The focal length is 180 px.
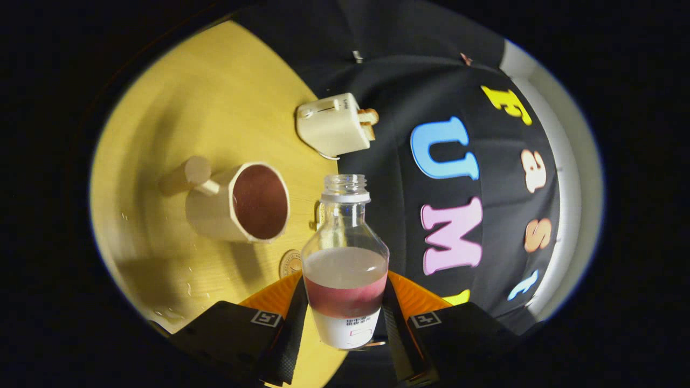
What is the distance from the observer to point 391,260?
72.6 centimetres

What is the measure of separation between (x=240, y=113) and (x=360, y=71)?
0.949 m

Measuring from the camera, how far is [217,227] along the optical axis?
113 mm

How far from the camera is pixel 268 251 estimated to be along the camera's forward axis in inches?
9.99

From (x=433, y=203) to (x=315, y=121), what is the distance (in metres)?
0.585

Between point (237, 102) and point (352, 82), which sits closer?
point (237, 102)

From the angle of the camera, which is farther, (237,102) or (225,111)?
(237,102)

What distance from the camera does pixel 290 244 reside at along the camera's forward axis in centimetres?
31.3

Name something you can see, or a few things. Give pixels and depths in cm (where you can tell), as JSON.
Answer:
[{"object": "cup", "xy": [246, 202], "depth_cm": 17.9}, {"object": "round coaster", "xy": [291, 263], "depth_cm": 28.8}, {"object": "red juice", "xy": [345, 298], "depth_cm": 9.5}, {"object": "counter", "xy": [216, 97]}, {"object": "bottle", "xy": [345, 269], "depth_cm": 9.7}]

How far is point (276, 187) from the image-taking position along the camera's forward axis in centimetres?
16.8

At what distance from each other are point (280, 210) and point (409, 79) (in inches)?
42.31

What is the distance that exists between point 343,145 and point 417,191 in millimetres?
396

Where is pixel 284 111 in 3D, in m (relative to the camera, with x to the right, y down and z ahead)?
(-0.174, -0.270, 0.388)

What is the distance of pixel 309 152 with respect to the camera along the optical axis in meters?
0.503

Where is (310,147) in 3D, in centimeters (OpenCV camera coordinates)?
(-12.4, -18.7, 51.2)

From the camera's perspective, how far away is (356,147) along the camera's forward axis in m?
0.538

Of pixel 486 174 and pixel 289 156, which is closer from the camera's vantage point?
pixel 289 156

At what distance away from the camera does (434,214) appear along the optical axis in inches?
27.23
